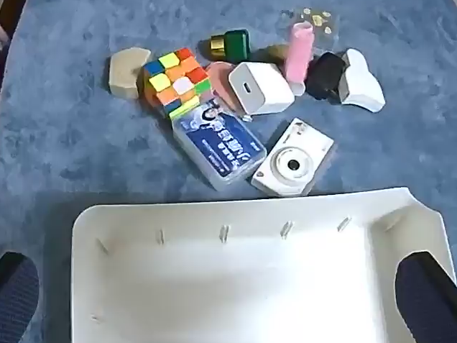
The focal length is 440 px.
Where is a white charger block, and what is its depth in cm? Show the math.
Location: (261, 87)
Edges: (246, 62), (275, 112)
Span in pixels = √((275 − 246)² + (112 − 62)²) = 58 px
True span ≈ 6.1 cm
Distance from the camera = focal length × true span ÷ span in pixels = 440 × 6.1 ÷ 58 = 46.3 cm
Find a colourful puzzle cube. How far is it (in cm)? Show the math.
Location: (177, 83)
Edges: (146, 97), (204, 70)
Span in pixels = √((204 − 146)² + (97 − 70)²) = 64 px
True span ≈ 6.6 cm
Distance from the camera = focal length × true span ÷ span in pixels = 440 × 6.6 ÷ 64 = 45.4 cm
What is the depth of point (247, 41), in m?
0.507
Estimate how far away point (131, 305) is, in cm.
37.8
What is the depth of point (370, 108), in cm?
50.1
